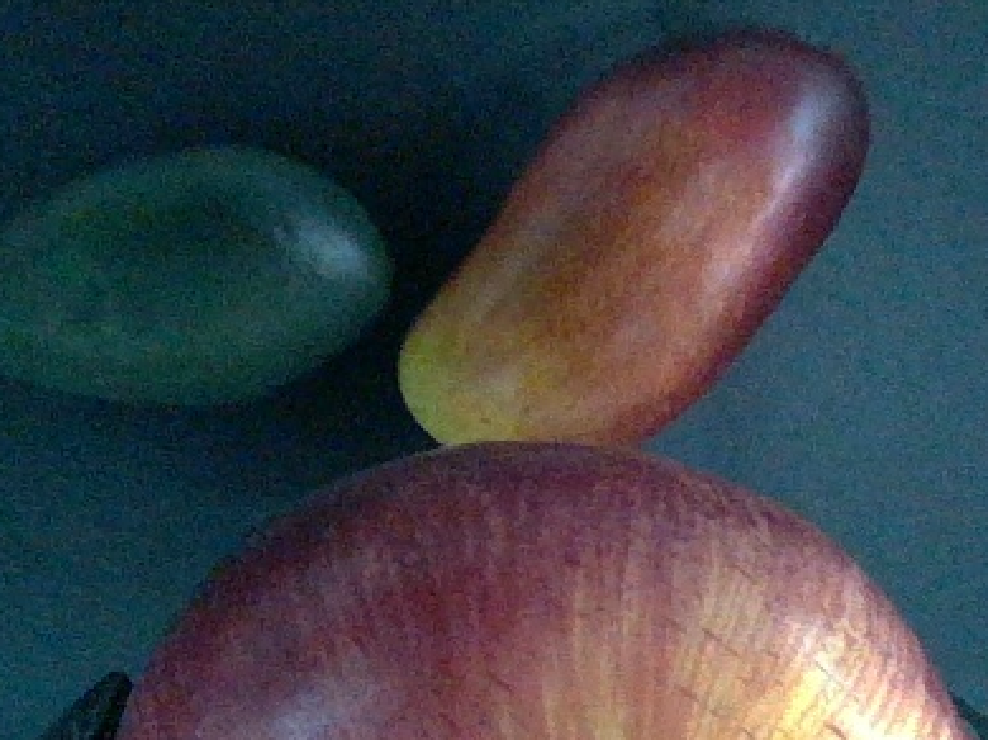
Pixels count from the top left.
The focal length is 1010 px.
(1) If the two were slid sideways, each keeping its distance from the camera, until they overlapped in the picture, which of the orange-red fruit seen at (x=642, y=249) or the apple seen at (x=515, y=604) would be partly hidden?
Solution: the orange-red fruit
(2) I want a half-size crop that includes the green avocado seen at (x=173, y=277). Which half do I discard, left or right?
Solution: right
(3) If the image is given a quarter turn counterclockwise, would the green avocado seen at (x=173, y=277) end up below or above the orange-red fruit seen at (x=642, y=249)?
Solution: below
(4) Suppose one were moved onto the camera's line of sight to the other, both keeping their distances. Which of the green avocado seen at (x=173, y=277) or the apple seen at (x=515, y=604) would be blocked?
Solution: the green avocado
